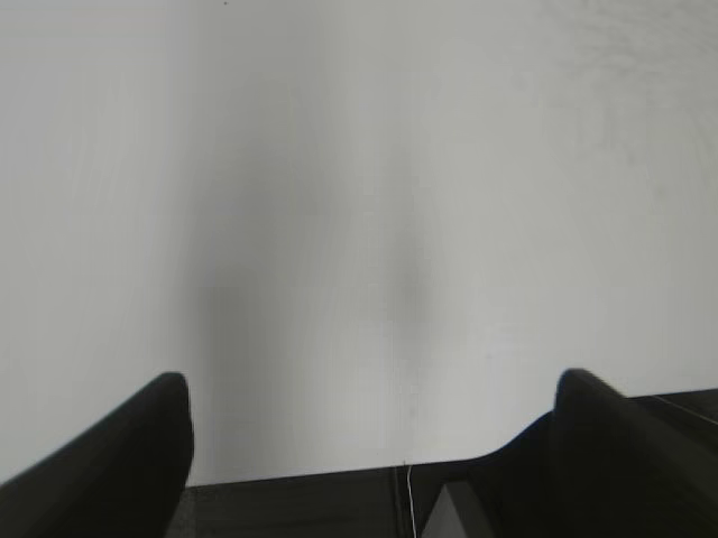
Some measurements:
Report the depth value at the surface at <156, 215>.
Somewhere near 31.9 centimeters.

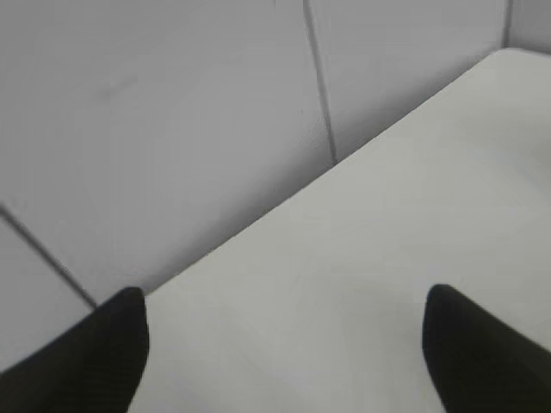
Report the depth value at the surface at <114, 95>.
Somewhere near 36.3 centimeters.

